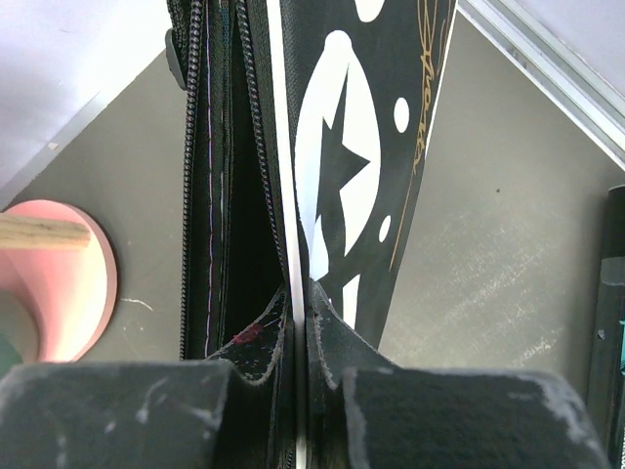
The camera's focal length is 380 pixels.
Q1. How much deeper does the spot at [232, 243] sit in the image than the spot at [279, 357]?
(a) 48 mm (b) 22 mm (c) 33 mm (d) 15 mm
A1. (a) 48 mm

Q2. Which has the lower depth value, the spot at [484, 285] or the spot at [68, 297]?
(a) the spot at [484, 285] (b) the spot at [68, 297]
A2. (a) the spot at [484, 285]

Q3. What's the camera depth reading for the spot at [323, 220]?
(a) 295 mm (b) 154 mm
A3. (b) 154 mm

Q4. distance the spot at [232, 243] and the spot at [484, 285]
(a) 456 mm (b) 105 mm (c) 172 mm (d) 280 mm
A4. (d) 280 mm

Q5. Based on this photo, what's the distance between the spot at [323, 220] and the spot at [214, 57]?
(a) 294 mm (b) 145 mm (c) 71 mm
A5. (c) 71 mm

Q6. Tell me the distance from the camera to the spot at [181, 123].
(a) 828 mm (b) 410 mm
A6. (b) 410 mm

Q7. camera to the spot at [214, 57] distance pls
(a) 109 mm (b) 57 mm (c) 30 mm
A7. (a) 109 mm

